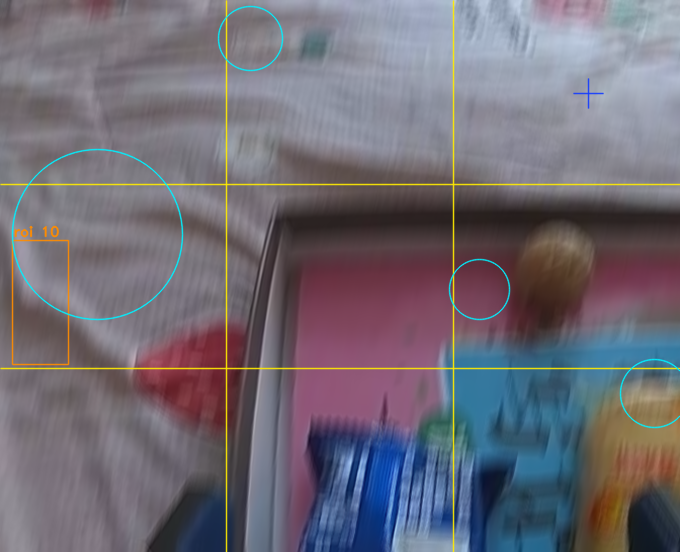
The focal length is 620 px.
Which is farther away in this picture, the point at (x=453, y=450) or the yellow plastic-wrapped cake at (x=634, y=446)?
point at (x=453, y=450)
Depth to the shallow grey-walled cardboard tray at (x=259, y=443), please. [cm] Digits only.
20.5
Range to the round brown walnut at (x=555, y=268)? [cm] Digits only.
24.6
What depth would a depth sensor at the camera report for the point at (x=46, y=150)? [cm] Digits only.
38.0
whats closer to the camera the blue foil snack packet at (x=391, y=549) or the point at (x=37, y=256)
blue foil snack packet at (x=391, y=549)
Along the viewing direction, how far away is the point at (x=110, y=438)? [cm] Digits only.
23.1
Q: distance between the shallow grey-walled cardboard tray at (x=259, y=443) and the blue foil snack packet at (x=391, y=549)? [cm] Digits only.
6.1
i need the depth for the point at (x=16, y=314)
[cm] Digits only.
27.9
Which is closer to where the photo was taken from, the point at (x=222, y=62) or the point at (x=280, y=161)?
point at (x=280, y=161)
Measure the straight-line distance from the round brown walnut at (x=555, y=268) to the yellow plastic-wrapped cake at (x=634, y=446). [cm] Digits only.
9.0
